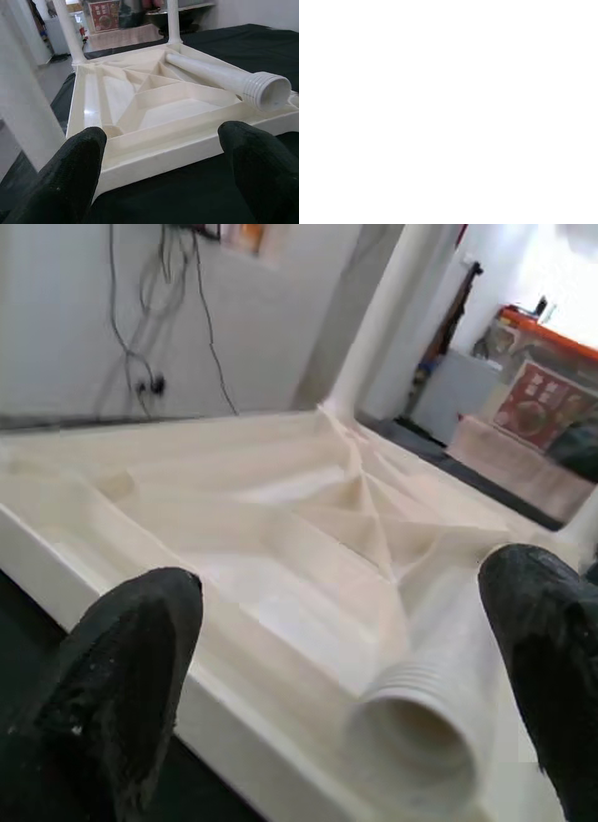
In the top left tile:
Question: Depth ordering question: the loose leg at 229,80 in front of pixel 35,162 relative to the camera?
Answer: No.

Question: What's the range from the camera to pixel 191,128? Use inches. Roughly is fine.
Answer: 11

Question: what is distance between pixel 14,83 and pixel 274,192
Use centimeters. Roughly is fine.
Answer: 15

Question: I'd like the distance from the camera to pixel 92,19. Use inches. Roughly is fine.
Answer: 53

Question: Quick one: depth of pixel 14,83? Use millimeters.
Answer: 127

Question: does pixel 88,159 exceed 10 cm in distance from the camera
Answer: No.

